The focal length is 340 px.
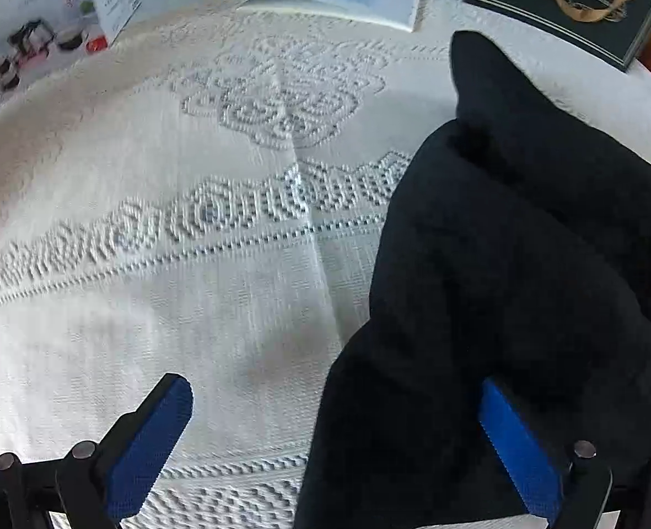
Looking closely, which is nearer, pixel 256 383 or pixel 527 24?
pixel 256 383

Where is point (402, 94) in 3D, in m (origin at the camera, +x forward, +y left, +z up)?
(0.218, -0.054, 0.121)

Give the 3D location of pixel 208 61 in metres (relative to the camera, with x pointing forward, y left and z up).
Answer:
(0.236, 0.097, 0.169)

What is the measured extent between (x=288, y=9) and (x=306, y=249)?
0.853 ft

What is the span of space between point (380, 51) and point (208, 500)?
319mm

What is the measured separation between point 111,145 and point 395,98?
20.2 centimetres

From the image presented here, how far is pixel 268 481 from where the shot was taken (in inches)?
4.72

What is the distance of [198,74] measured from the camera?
228 mm

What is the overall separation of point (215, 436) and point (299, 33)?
304mm

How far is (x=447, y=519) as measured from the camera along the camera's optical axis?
105mm

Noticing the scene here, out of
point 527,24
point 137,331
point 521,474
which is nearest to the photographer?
point 521,474

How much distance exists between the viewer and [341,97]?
8.39 inches

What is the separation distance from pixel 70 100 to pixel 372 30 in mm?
283

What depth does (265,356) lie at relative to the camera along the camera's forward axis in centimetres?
14.3

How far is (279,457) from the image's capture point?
4.91 inches

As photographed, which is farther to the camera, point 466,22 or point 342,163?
point 466,22

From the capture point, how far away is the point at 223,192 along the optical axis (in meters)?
0.179

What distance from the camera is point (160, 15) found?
0.940 ft

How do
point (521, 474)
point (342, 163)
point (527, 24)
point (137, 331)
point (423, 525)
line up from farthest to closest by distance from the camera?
point (527, 24), point (342, 163), point (137, 331), point (423, 525), point (521, 474)

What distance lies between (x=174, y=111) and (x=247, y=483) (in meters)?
0.231

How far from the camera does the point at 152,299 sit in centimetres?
15.4

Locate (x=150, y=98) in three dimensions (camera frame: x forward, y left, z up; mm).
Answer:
(217, 135, 129)

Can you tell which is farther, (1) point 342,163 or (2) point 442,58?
(2) point 442,58
